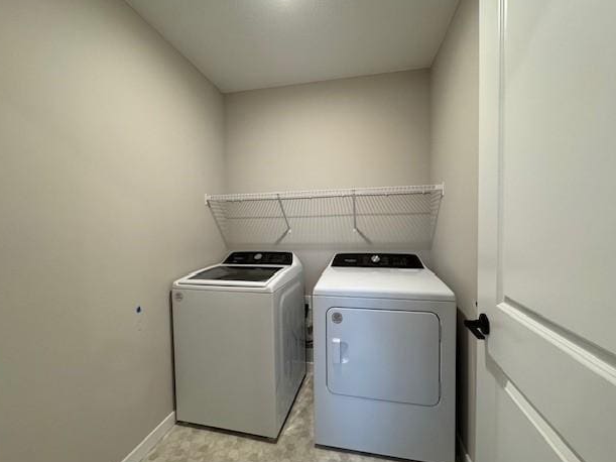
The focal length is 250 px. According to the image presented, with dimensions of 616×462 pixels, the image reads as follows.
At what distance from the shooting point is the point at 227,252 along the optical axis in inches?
95.0

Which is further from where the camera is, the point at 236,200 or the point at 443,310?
the point at 236,200

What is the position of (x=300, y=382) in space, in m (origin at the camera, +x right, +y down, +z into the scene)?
(-0.06, 1.25, 2.02)

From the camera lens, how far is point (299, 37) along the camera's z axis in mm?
1679

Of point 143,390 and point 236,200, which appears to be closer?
point 143,390

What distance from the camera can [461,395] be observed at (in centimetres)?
142

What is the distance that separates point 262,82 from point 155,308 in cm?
198

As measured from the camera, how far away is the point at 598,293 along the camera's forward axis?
0.43m

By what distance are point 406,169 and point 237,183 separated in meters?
1.54

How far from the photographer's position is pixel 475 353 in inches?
46.9

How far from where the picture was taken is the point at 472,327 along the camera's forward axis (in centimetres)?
86

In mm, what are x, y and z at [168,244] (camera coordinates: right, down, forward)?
(-926, 92, 1652)

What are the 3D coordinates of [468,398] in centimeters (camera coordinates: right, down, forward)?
(85, 89, 130)

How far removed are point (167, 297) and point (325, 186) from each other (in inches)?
58.1

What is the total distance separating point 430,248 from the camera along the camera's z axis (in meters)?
2.04

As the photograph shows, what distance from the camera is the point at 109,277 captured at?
1.26 m

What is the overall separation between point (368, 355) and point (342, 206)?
1.23 m

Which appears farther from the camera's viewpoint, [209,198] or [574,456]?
[209,198]

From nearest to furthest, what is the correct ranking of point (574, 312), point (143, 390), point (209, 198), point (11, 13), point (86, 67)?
1. point (574, 312)
2. point (11, 13)
3. point (86, 67)
4. point (143, 390)
5. point (209, 198)

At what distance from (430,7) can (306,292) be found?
2157mm

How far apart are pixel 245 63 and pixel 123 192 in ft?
4.41

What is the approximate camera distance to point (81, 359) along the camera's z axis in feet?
3.69

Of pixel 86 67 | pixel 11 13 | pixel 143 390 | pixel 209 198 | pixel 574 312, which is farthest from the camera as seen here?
pixel 209 198
